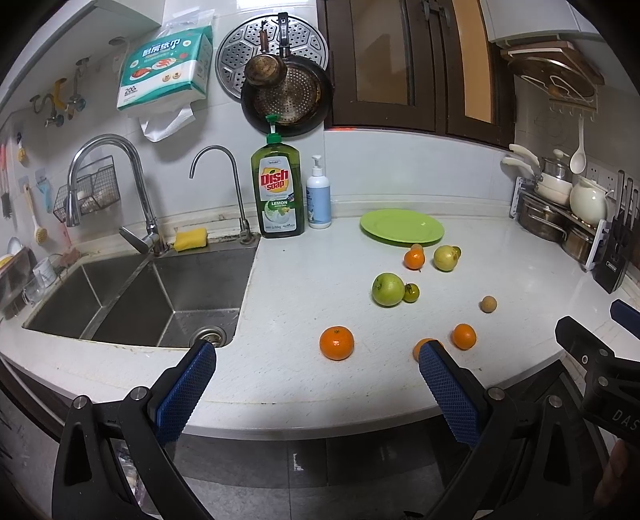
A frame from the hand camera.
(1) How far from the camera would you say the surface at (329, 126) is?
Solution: Close to 624 mm.
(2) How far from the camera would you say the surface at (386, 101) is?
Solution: Close to 598 mm.
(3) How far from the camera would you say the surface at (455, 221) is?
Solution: Close to 665 mm.
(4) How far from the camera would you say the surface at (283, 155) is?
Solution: Close to 487 mm.
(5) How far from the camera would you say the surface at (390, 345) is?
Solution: Close to 298 mm.
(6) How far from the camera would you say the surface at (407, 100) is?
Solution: Close to 595 mm.
